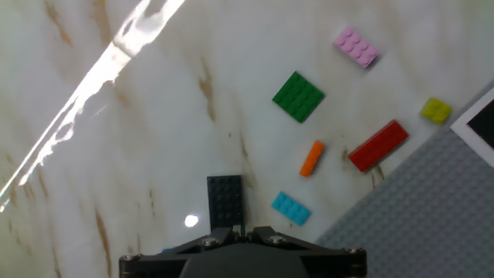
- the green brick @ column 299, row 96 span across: 33 millimetres
